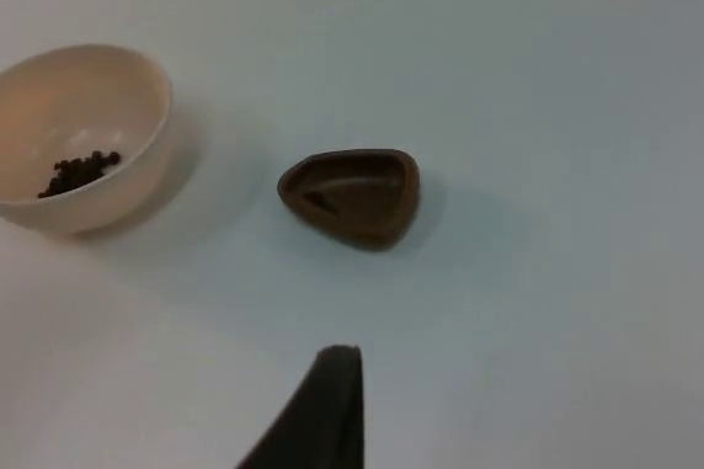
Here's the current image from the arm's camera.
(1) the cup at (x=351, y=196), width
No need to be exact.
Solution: 9 centimeters
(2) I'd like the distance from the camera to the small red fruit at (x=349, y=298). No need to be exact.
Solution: no small red fruit in this image
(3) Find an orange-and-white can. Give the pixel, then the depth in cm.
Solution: not in the image
